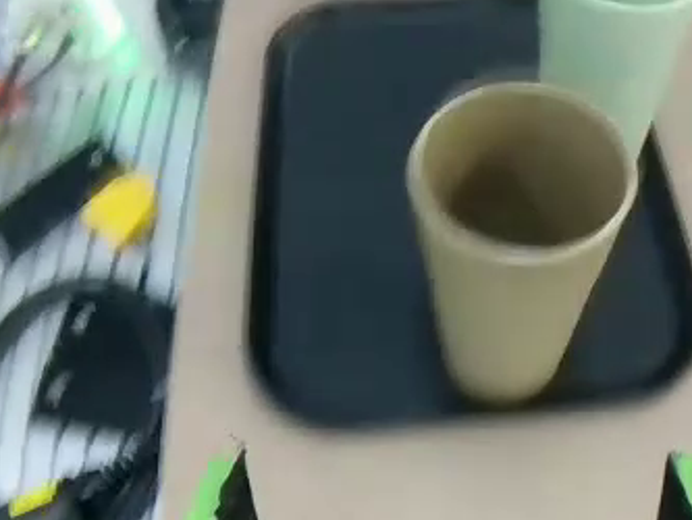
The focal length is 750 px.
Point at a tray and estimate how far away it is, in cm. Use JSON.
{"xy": [341, 333], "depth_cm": 42.3}
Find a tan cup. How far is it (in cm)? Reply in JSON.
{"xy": [520, 173], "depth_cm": 34.2}
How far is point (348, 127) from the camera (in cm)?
50.3
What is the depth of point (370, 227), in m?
0.460
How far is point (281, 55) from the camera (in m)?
0.537
